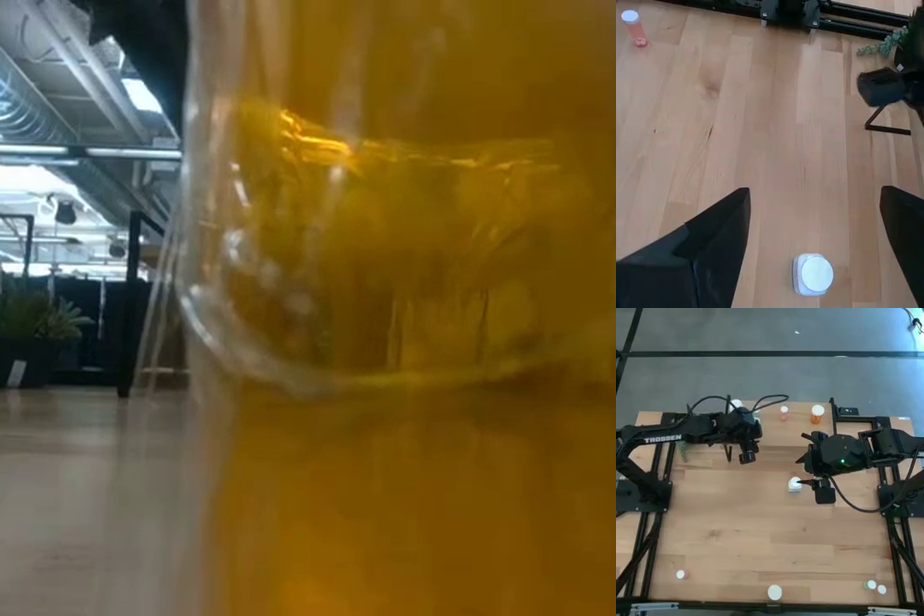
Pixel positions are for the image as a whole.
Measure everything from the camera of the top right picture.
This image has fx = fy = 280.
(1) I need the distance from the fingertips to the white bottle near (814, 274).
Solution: Around 25.0 cm
